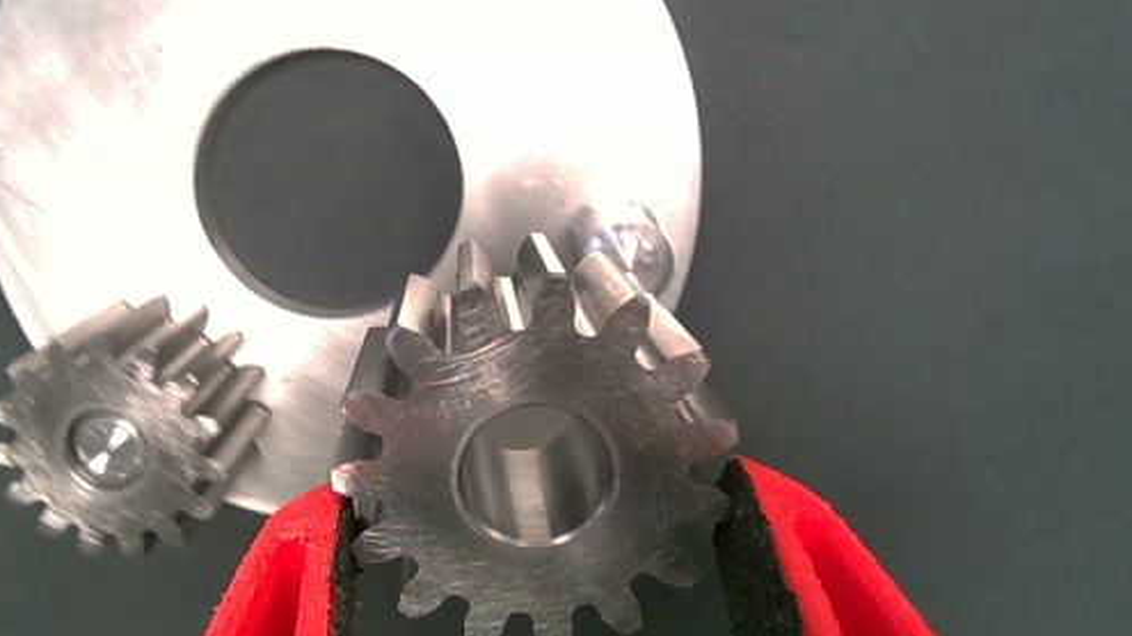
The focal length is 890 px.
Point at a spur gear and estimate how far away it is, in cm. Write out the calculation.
Pixel: (554, 438)
Endpoints: (467, 600), (625, 273)
Size in the image = √((625 − 467)² + (600 − 273)²) = 363 px
Real size ≈ 3.8 cm
Distance = focal length × real size / size in the image = 890 × 3.8 / 363 = 9.3 cm
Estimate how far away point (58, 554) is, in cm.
19.1
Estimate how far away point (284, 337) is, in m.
0.168
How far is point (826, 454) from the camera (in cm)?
17.5
